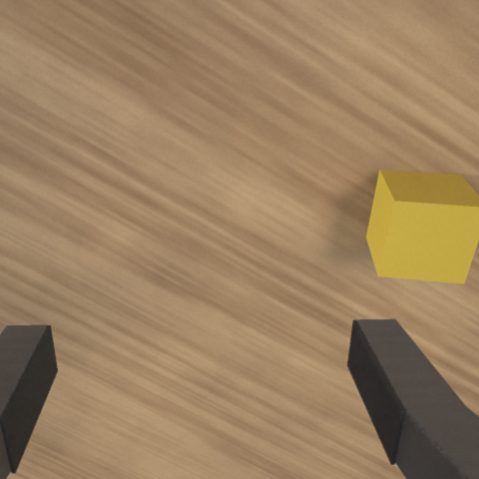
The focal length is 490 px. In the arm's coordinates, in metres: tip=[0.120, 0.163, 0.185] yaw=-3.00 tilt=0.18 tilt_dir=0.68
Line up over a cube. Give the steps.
Cube: pixel (424, 226)
Going straight down, the gripper lands at: (241, 174)
Error right in the image ≈ 0.070 m
Error up in the image ≈ -0.004 m
Image right, in the arm's axes = (cos(yaw), sin(yaw)) = (cos(-3.00), sin(-3.00)) = (-0.990, -0.141)
Image up, in the arm's axes = (-sin(yaw), cos(yaw)) = (0.141, -0.990)
Move = error right · image right + error up · image up = 0.070 · (-0.990, -0.141) + (-0.004) · (0.141, -0.990) = (-0.070, -0.006) m
Target = tip + move = (0.120, 0.163) + (-0.070, -0.006) = (0.050, 0.157) m
Length of the move = √((-0.070)² + (-0.006)²) = 0.070 m
Lined up to begin with (within 0.02 m)? 0.070 ≥ 0.02, so no
